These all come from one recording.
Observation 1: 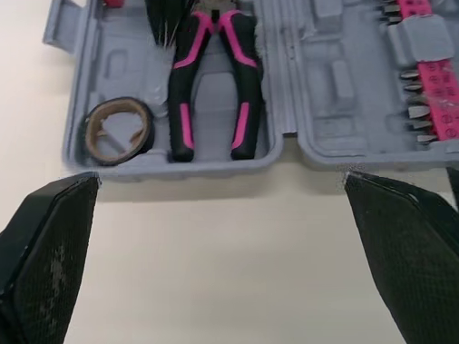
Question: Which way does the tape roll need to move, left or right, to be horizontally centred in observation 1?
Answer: Right.

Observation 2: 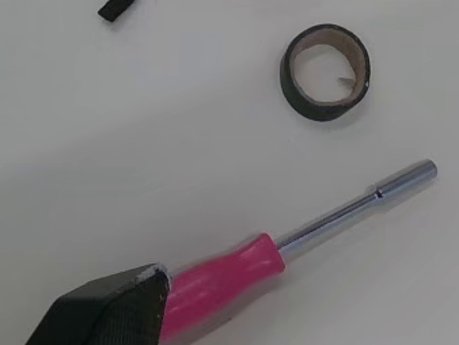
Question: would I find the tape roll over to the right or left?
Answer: Right.

